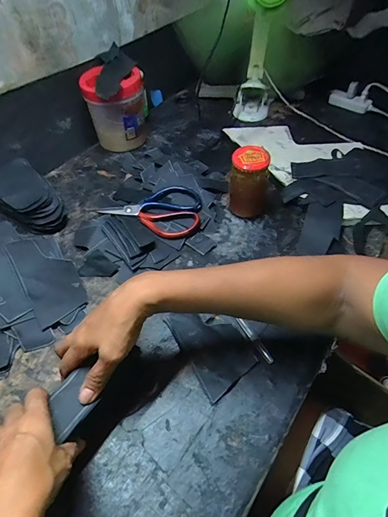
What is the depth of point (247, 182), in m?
0.528
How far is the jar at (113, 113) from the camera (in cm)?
70.4
